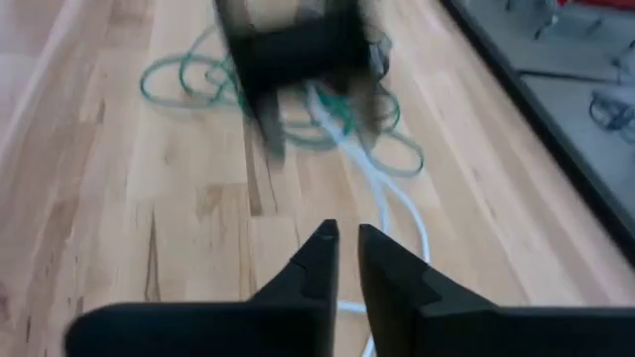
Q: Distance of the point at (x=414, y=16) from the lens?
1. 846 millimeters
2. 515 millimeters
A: 2. 515 millimeters
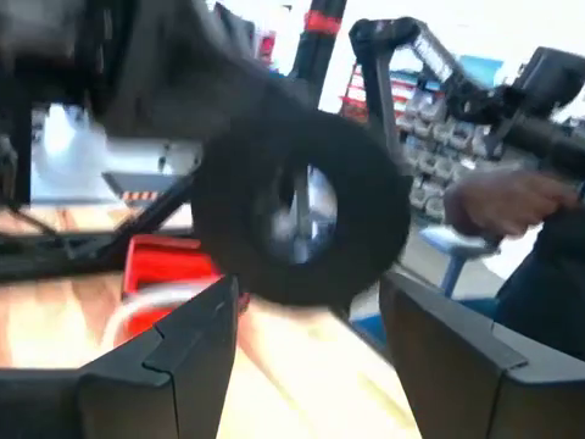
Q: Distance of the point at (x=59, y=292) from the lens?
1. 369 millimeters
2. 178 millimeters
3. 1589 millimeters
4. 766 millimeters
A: 1. 369 millimeters
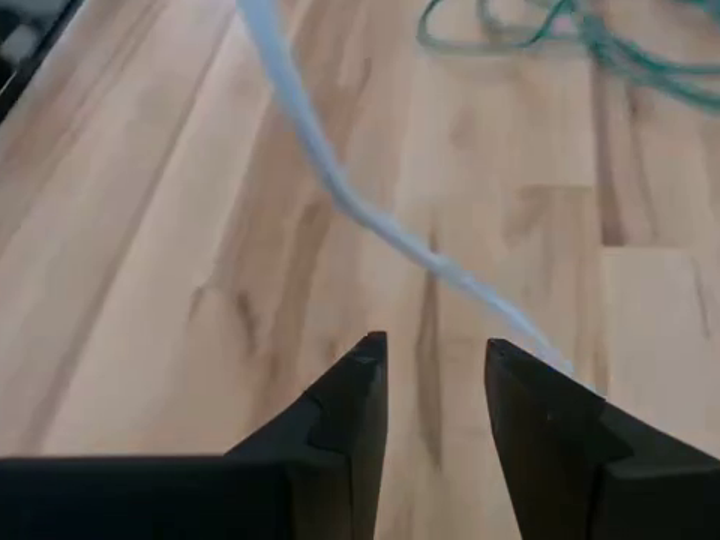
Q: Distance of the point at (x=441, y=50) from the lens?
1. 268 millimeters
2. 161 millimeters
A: 1. 268 millimeters
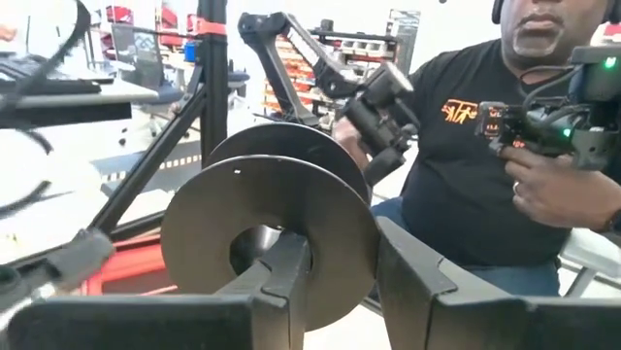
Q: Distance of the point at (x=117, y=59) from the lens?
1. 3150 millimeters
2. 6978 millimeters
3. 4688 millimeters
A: 1. 3150 millimeters
